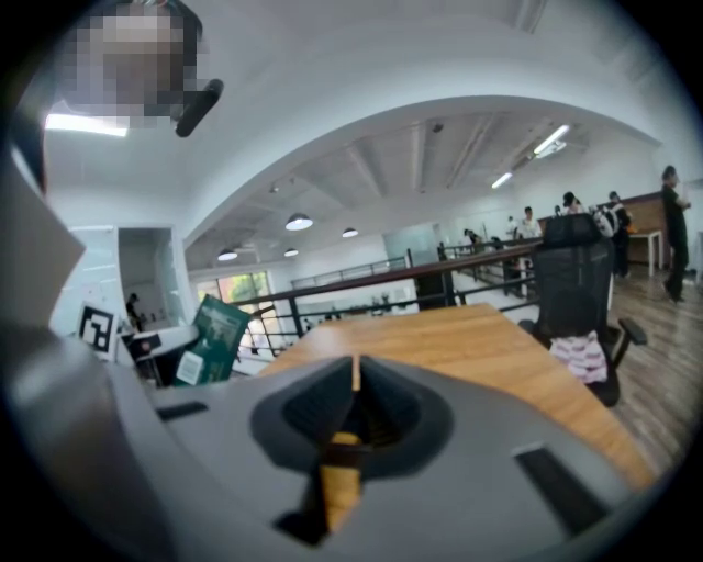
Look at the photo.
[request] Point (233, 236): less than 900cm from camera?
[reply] Yes.
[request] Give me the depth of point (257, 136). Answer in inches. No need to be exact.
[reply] 50in.
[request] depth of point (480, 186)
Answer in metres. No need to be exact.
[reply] 4.95m.
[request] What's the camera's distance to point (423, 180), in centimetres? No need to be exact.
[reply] 499cm.
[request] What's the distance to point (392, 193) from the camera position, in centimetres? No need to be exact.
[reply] 594cm.
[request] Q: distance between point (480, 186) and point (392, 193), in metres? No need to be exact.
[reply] 3.47m.
